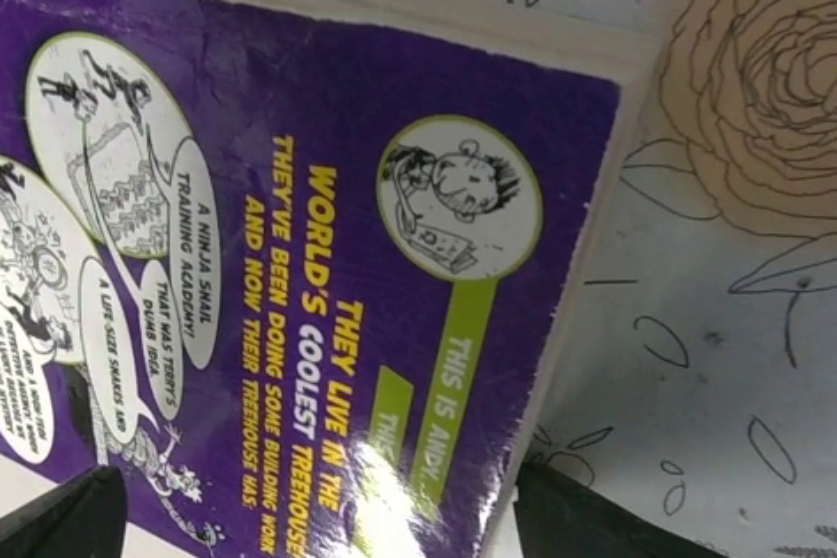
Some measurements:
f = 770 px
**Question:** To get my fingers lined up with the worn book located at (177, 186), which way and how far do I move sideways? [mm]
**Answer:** left: 23

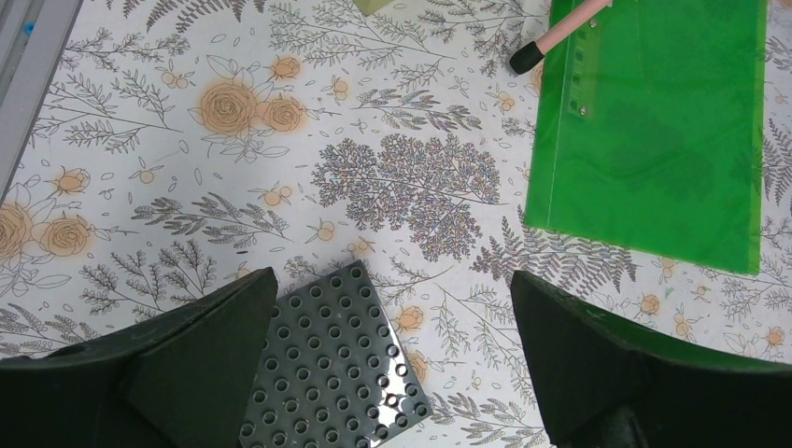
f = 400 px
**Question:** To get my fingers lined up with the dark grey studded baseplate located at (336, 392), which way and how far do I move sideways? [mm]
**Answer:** left: 42

